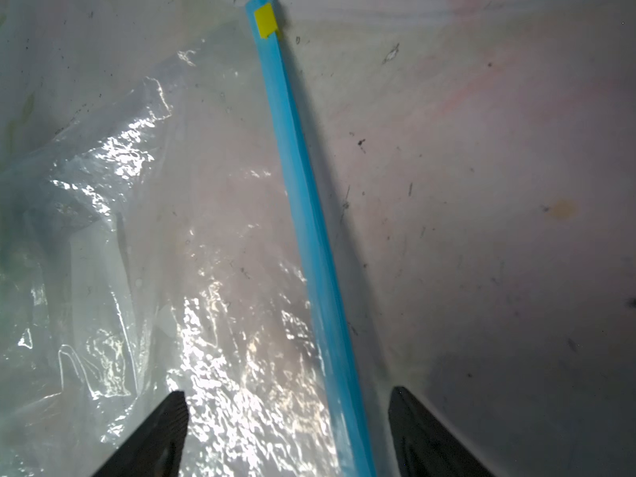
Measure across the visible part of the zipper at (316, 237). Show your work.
Real size ≈ 1.5 cm
Endpoints: (297, 241), (328, 235)
Size in the image = √((328 − 297)² + (241 − 235)²) = 32 px
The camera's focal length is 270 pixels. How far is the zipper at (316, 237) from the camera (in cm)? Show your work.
Depth = focal length × real size ÷ size in the image = 270 × 1.5 ÷ 32 = 12.7 cm
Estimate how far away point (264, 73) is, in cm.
14.0
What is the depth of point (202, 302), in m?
0.153
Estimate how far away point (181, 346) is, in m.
0.158
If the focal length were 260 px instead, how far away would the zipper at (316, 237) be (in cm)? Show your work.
Depth = focal length × real size ÷ size in the image = 260 × 1.5 ÷ 32 = 12.2 cm
